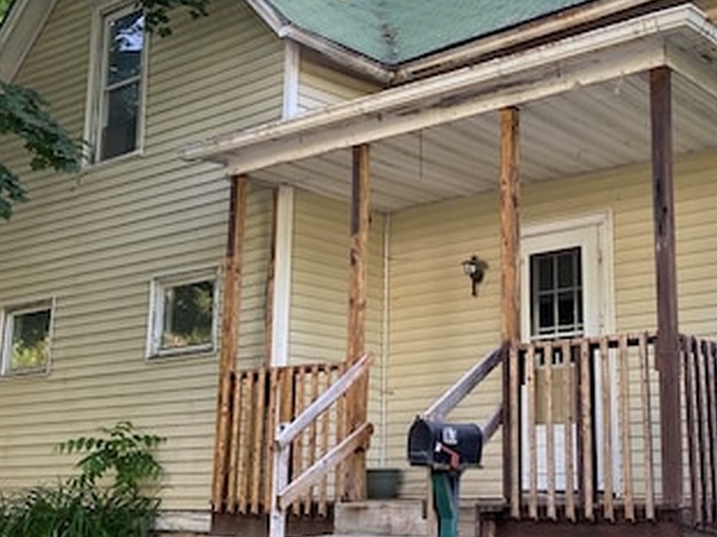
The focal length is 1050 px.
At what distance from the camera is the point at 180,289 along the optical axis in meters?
10.8

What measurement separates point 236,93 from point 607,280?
421 cm

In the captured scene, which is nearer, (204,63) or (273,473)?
(273,473)

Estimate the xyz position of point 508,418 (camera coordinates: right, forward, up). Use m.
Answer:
(0.96, 6.66, -0.96)

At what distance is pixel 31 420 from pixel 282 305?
13.8 ft

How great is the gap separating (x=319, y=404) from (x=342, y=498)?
0.97 m

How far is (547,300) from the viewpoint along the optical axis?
9417mm

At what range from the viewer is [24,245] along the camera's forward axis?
41.7 feet

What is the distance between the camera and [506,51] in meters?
9.79

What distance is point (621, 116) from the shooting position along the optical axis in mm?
7738

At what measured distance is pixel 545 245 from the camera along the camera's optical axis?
31.0 ft

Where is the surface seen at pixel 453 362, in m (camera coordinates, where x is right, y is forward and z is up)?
(0.89, 9.81, -0.89)

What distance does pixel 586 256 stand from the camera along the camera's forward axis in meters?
9.09

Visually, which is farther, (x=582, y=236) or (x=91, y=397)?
(x=91, y=397)

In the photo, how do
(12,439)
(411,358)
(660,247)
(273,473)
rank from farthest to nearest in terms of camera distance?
(12,439) > (411,358) > (273,473) > (660,247)

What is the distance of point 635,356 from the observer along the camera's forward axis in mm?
8338

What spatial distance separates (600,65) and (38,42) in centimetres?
866

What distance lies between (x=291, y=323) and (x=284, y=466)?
7.14ft

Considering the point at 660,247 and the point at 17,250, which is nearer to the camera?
the point at 660,247

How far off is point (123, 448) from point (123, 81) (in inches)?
165

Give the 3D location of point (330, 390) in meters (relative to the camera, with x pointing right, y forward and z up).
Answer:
(-0.19, 7.70, -0.89)

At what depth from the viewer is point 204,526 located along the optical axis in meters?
9.69

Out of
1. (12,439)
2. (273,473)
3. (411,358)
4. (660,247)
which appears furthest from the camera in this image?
(12,439)
